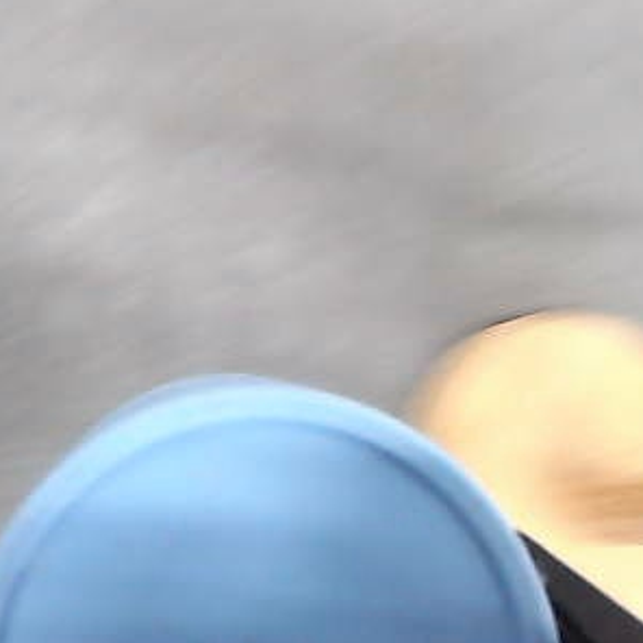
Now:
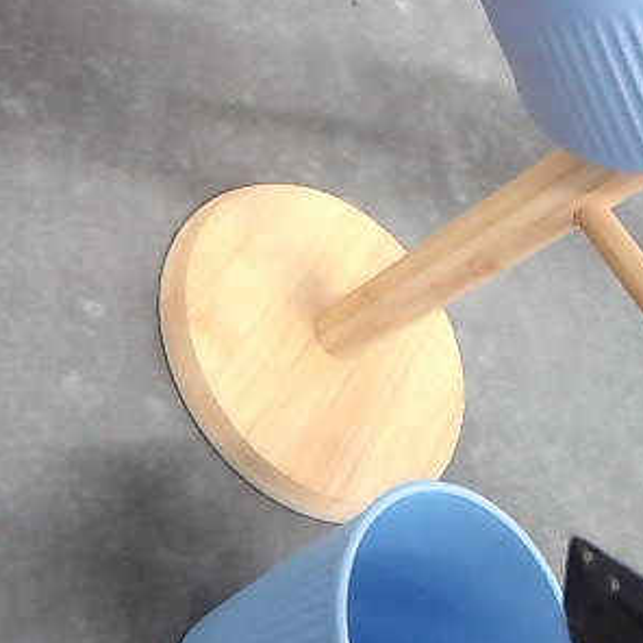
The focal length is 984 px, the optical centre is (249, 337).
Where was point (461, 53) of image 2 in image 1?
out of view
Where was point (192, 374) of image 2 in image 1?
hidden
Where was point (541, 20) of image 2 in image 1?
out of view
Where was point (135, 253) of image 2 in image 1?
hidden
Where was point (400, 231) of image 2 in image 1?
out of view
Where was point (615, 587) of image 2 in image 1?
on the gripper
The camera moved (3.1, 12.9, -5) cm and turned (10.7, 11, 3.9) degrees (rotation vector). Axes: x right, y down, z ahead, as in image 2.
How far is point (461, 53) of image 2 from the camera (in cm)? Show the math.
Match in image 1: out of view, so can't triangulate
Depth ≈ 58.7 cm
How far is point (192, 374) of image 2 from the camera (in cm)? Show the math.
Match in image 1: hidden, so can't triangulate
Depth ≈ 36.9 cm
